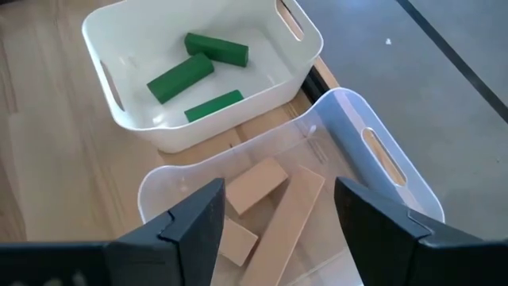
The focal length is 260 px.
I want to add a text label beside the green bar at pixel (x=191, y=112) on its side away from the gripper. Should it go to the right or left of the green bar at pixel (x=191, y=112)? left
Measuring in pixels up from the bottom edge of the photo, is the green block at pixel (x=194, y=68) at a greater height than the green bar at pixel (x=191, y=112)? yes
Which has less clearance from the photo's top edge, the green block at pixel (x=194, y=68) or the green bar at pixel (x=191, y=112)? the green block
